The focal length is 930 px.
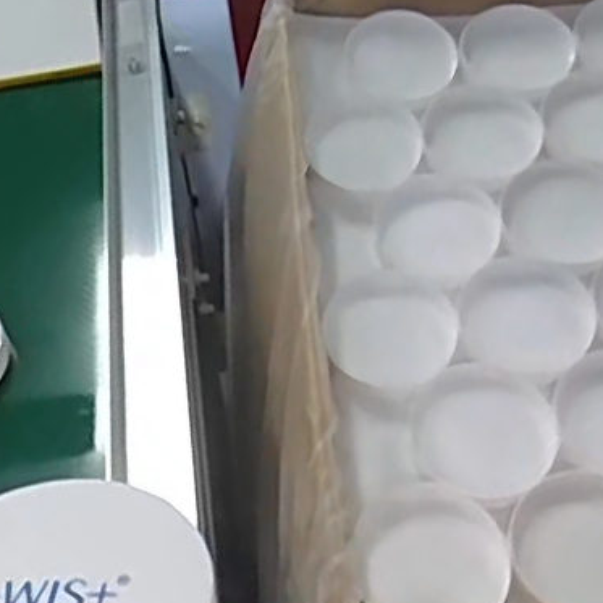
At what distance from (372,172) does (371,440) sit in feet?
0.624

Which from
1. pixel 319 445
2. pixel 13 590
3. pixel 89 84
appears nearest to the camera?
pixel 13 590

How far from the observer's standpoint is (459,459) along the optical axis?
1.671 ft

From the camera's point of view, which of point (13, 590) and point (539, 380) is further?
point (539, 380)

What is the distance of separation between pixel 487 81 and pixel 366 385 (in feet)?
0.801

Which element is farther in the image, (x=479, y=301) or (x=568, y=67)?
(x=568, y=67)

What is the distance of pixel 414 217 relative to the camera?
594mm

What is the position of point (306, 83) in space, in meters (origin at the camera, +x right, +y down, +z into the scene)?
(0.003, -0.151, 0.641)

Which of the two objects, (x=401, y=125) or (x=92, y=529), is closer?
(x=92, y=529)

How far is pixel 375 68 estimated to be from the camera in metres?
0.637

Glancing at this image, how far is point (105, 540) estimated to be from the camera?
8.99 inches

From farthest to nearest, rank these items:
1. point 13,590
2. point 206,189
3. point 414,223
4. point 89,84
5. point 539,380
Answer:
1. point 206,189
2. point 89,84
3. point 414,223
4. point 539,380
5. point 13,590

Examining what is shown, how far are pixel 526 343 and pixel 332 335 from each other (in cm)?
11.1

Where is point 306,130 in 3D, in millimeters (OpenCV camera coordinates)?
(3, -112, 608)

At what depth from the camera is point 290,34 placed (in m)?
0.646

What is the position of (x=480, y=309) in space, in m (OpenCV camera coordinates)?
(0.105, 0.004, 0.554)

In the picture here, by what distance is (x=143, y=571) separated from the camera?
220 millimetres

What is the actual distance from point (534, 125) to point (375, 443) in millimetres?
248

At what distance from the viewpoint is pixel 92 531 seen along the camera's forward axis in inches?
9.11

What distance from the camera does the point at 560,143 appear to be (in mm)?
617

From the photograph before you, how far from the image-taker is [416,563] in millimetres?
482

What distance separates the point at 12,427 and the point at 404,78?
0.341m

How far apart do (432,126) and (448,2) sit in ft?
0.378
